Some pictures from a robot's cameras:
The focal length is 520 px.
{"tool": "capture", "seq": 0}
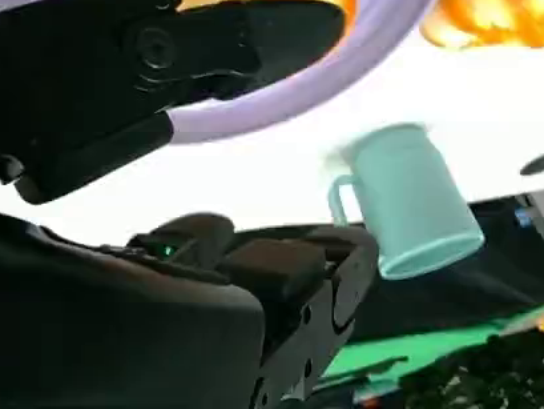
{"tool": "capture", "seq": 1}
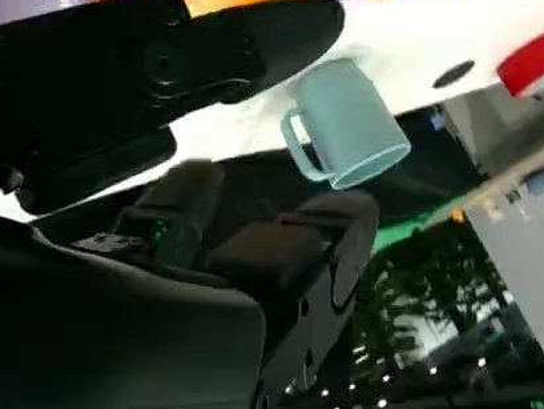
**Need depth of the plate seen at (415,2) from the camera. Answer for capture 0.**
It's roughly 9.2 inches from the lens.

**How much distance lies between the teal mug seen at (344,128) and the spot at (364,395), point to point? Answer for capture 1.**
Approximately 167.8 inches.

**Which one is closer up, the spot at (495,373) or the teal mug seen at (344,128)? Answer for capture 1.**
The teal mug seen at (344,128) is nearer.

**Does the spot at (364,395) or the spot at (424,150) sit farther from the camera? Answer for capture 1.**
The spot at (364,395) is the farther one.

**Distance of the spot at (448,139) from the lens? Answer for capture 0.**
Maybe 17.1 inches.

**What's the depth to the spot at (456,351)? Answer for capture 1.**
About 161.4 inches.

